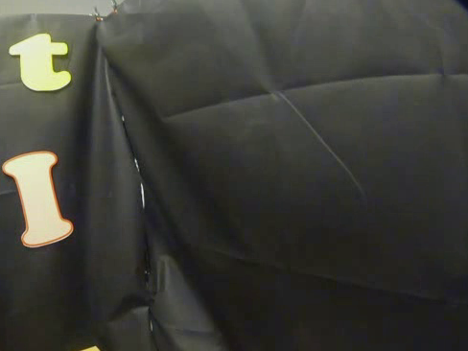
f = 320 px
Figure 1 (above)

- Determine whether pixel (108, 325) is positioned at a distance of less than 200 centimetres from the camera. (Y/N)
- Y
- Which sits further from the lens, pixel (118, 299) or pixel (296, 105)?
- Pixel (118, 299)
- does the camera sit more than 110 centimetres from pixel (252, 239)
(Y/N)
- N
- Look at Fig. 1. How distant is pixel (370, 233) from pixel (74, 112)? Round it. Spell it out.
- Eighty-nine centimetres
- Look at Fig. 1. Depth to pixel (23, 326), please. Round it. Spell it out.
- Sixty-two centimetres
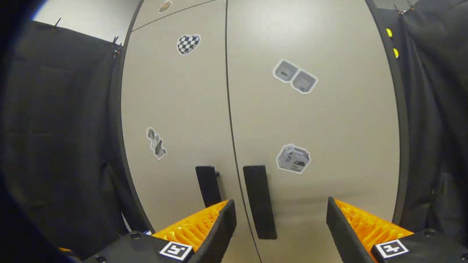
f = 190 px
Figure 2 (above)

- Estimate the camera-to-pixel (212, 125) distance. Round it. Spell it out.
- Twenty-seven centimetres
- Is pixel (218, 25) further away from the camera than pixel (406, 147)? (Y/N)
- Y
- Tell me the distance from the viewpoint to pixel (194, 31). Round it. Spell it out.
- Twenty-seven centimetres
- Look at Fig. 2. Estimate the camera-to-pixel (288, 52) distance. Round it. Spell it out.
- Twenty-three centimetres
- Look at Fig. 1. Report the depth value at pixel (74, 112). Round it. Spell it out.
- Eighty-nine centimetres
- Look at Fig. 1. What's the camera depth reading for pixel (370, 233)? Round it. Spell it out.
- Fifty-one centimetres
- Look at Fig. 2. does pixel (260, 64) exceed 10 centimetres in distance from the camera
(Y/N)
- Y
